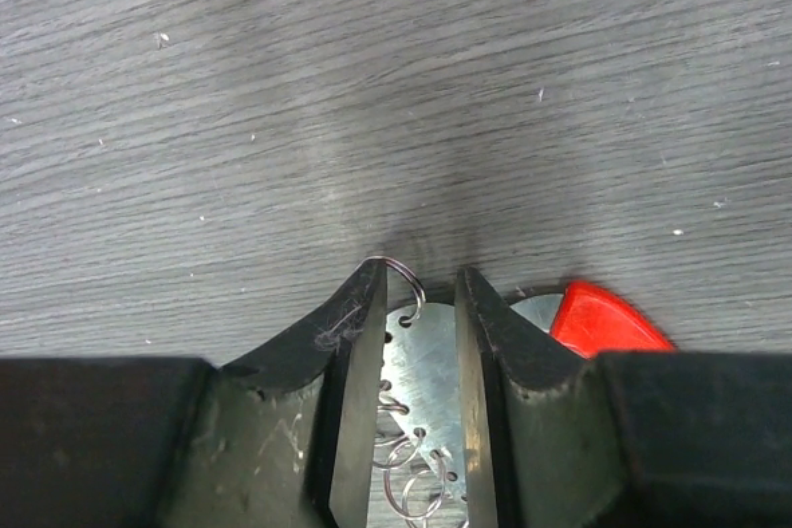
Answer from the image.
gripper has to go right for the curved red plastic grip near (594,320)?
yes
